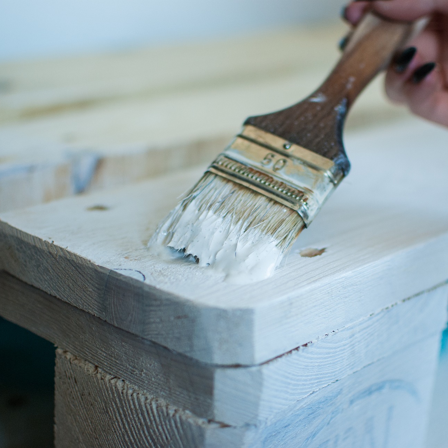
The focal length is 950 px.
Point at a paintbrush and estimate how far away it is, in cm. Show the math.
Position in the image: (279, 167)
Edge pixels: (199, 264), (424, 19)
Apparent size = sqrt((424 - 199)^2 + (264 - 19)^2) = 333 px
True size: about 17.2 cm
Depth = focal length * true size / apparent size = 950 * 17.2 / 333 = 49.1 cm
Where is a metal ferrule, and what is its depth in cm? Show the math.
Position in the image: (279, 171)
Edge pixels: (225, 149), (332, 191)
Apparent size = sqrt((332 - 225)^2 + (191 - 149)^2) = 115 px
True size: about 6.0 cm
Depth = focal length * true size / apparent size = 950 * 6.0 / 115 = 49.6 cm
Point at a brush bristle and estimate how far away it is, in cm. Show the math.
Position in the image: (230, 229)
Edge pixels: (162, 221), (293, 240)
Apparent size = sqrt((293 - 162)^2 + (240 - 221)^2) = 132 px
True size: about 6.6 cm
Depth = focal length * true size / apparent size = 950 * 6.6 / 132 = 47.5 cm
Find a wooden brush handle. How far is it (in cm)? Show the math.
Position in the image: (340, 89)
Edge pixels: (293, 143), (422, 19)
Apparent size = sqrt((422 - 293)^2 + (143 - 19)^2) = 179 px
True size: about 10.3 cm
Depth = focal length * true size / apparent size = 950 * 10.3 / 179 = 54.7 cm
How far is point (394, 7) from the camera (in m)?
0.589
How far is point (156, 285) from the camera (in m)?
0.436
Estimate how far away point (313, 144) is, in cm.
50.5
